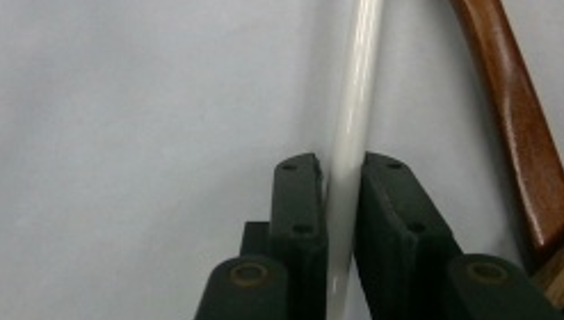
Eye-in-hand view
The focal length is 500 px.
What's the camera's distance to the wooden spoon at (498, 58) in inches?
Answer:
The camera sees the wooden spoon at (498, 58) at a depth of 4.0 inches.
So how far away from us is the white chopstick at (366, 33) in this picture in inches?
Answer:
The depth of the white chopstick at (366, 33) is 3.7 inches.
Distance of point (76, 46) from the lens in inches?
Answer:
From the lens, point (76, 46) is about 4.4 inches away.
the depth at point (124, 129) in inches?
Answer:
Measured from the camera, point (124, 129) is 4.4 inches away.
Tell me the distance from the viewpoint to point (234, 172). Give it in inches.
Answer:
Looking through the camera, point (234, 172) is about 4.4 inches away.
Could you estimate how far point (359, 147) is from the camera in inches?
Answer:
In this image, the depth of point (359, 147) is roughly 3.7 inches.
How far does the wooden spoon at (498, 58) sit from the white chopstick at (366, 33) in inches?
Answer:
The 3D distance between the white chopstick at (366, 33) and the wooden spoon at (498, 58) comes to 1.2 inches.
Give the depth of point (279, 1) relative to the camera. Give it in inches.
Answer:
The estimated depth of point (279, 1) from the camera is 4.4 inches.
